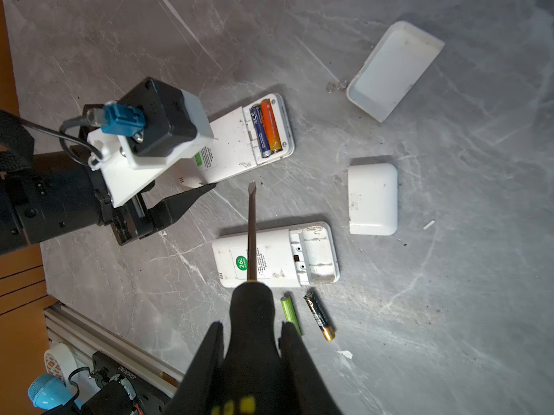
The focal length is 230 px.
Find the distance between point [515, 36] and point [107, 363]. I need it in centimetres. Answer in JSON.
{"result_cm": 64.9}
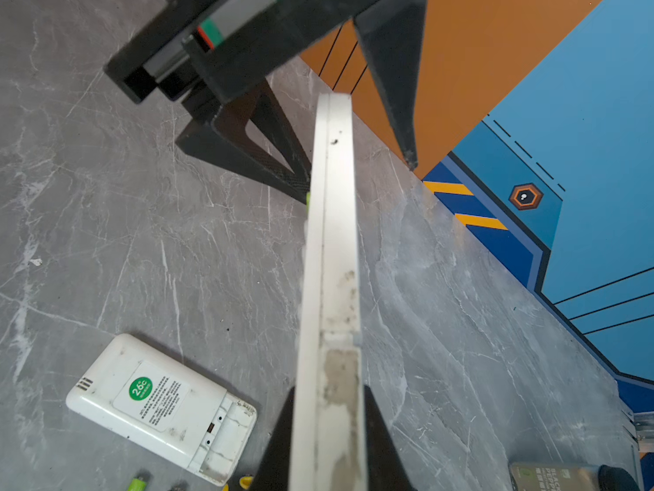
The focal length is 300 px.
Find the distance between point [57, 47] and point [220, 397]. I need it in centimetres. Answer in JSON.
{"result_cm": 41.6}
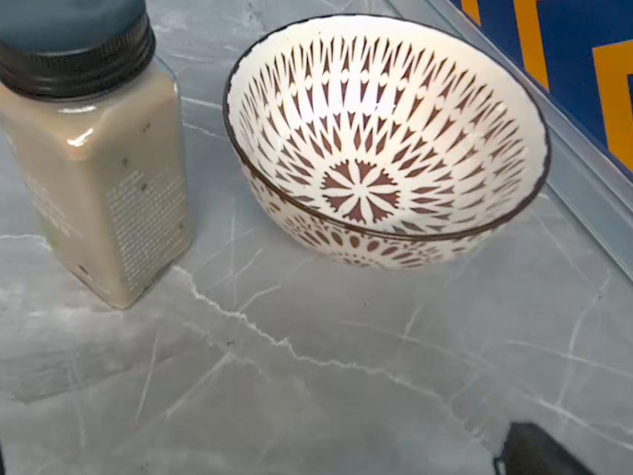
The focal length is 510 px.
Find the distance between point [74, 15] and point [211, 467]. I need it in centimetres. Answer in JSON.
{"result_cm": 13.3}
